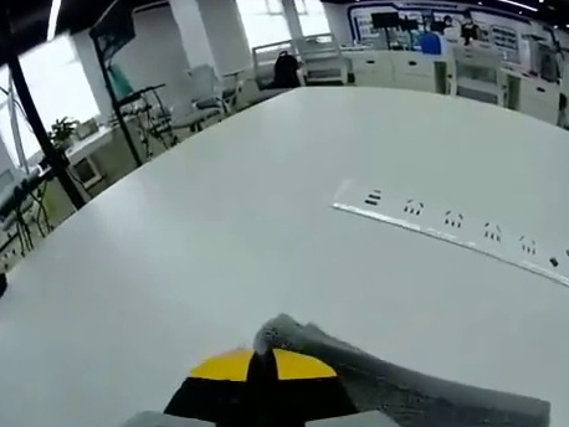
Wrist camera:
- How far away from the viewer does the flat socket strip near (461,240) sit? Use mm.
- 188 mm
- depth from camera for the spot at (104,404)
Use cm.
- 11.6 cm
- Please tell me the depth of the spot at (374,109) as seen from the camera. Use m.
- 0.509 m
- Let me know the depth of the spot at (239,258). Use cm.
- 22.2 cm
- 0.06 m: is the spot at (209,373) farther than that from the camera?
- yes
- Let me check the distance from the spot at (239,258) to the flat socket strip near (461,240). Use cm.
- 19.6 cm
